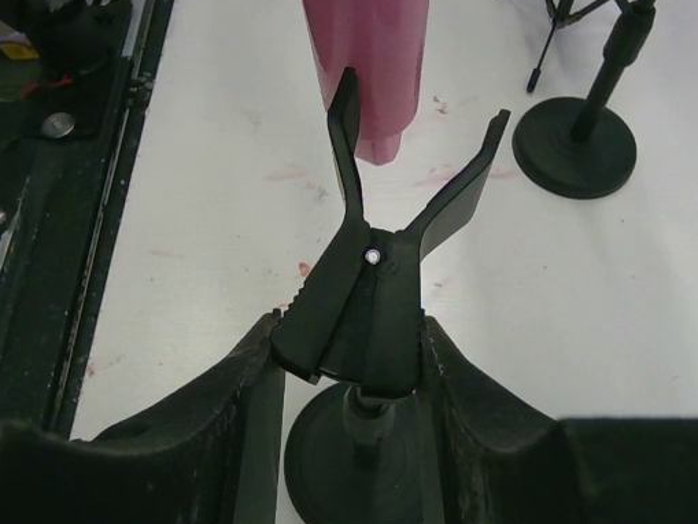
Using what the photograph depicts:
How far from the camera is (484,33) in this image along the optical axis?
1.844 ft

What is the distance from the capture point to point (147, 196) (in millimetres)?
475

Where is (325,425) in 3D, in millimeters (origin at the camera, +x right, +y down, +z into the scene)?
(-16, 112, 369)

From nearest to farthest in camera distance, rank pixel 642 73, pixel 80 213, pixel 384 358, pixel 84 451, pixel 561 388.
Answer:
pixel 84 451, pixel 384 358, pixel 561 388, pixel 80 213, pixel 642 73

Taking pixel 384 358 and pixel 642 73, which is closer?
pixel 384 358

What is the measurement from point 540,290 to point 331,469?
21.0cm

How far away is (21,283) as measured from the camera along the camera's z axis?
0.440 m

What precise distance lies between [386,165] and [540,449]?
453 mm

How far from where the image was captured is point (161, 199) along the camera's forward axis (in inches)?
18.63

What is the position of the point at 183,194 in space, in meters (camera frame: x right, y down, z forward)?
(-0.144, -0.059, 0.476)

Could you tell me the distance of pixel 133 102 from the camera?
0.534m

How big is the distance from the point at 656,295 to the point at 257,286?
31.7 cm

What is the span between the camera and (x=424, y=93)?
1.714ft

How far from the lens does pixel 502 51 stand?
0.548m

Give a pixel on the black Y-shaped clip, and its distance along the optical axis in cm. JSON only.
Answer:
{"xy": [386, 233], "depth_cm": 12.7}

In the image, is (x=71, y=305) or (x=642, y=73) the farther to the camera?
(x=642, y=73)

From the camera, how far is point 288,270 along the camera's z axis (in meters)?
0.437

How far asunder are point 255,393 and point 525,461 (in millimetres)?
65
